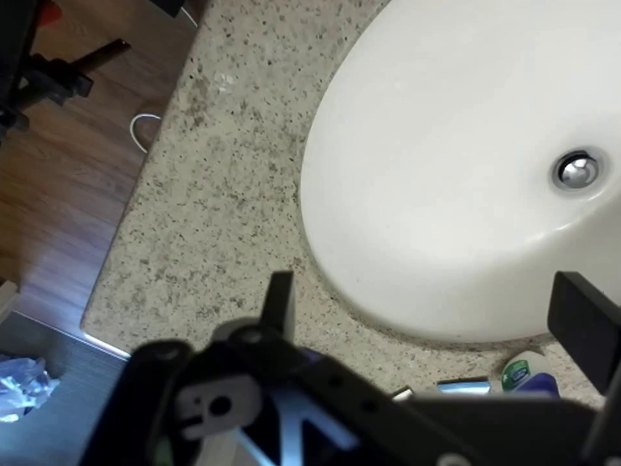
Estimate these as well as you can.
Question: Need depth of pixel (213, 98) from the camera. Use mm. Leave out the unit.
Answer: 353

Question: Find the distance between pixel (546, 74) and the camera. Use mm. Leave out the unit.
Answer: 404

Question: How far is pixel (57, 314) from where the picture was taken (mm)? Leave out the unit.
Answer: 1912

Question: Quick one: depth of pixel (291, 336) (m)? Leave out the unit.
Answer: 0.138

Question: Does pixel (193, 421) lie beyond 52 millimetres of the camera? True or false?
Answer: True.

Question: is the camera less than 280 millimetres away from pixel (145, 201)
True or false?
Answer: False.

